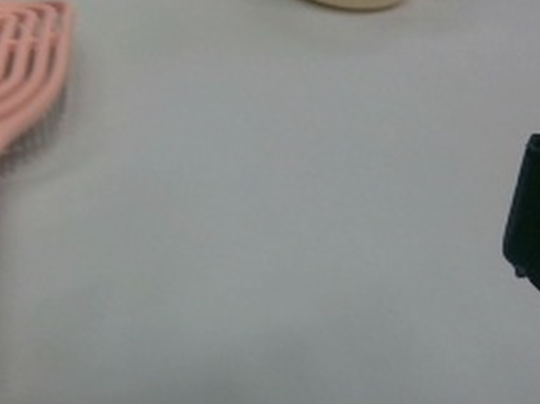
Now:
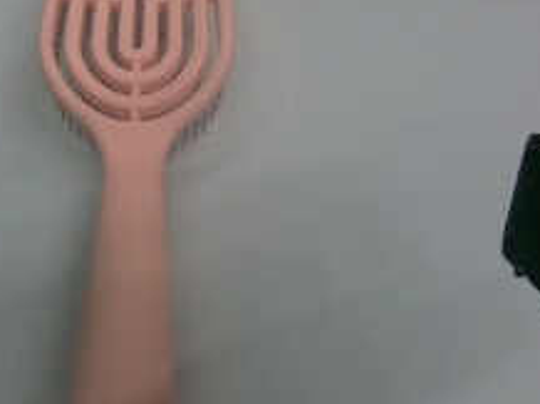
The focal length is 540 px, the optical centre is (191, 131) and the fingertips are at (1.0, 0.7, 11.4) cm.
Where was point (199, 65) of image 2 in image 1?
[36, 84]
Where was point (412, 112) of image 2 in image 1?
[236, 136]
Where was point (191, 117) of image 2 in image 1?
[26, 123]
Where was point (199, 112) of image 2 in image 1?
[33, 120]
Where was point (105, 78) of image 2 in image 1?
out of view
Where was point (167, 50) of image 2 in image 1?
[10, 75]
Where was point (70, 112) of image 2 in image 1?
out of view
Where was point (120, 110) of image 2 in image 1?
out of view
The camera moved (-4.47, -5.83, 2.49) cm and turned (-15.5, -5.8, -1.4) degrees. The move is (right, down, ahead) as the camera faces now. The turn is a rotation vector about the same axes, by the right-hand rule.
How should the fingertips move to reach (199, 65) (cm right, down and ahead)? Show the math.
Same point in image 1: (36, 84)
Lens distortion: small
With the camera's turn undone = (36, 84) rotated by (15.5, 5.8, 1.4) degrees = (89, -71)
Parallax in y = -71 − 65 = -136 px
Pixels from centre = -71 − 131 = -202 px
Depth = (focal length × move down − pixels from centre × move ahead) / parallax = (540 × (-5.83) − (-202) × 2.49) / (-136) = (-3148.2 − (-502.98)) / (-136) = -2645.22 / (-136) = 19.5 cm
Right of the camera = (x − centre x) × depth / focal length = (199 − 191) × 19.5 / 540 = 0.3 cm
Down from the camera = (y − centre y) × depth / focal length = (65 − 131) × 19.5 / 540 = -2.4 cm
Offset = (right, down, depth) − fingertips = (0.3, -2.4, 19.5) − (1.0, 0.7, 11.4) = (-0.7, -3.1, 8.1) cm
Between the fingers? no
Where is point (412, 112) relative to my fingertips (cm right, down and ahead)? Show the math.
Same point in image 1: (236, 136)
Lens distortion: small
With the camera's turn undone = (236, 136) rotated by (15.5, 5.8, 1.4) degrees = (296, -13)
Parallax in y = -13 − 112 = -125 px
Pixels from centre = -13 − 131 = -144 px
Depth = (focal length × move down − pixels from centre × move ahead) / parallax = (540 × (-5.83) − (-144) × 2.49) / (-125) = (-3148.2 − (-358.56)) / (-125) = -2789.64 / (-125) = 22.3 cm
Right of the camera = (x − centre x) × depth / focal length = (412 − 191) × 22.3 / 540 = 9.1 cm
Down from the camera = (y − centre y) × depth / focal length = (112 − 131) × 22.3 / 540 = -0.8 cm
Offset = (right, down, depth) − fingertips = (9.1, -0.8, 22.3) − (1.0, 0.7, 11.4) = (8.1, -1.5, 10.9) cm
Between the fingers? no
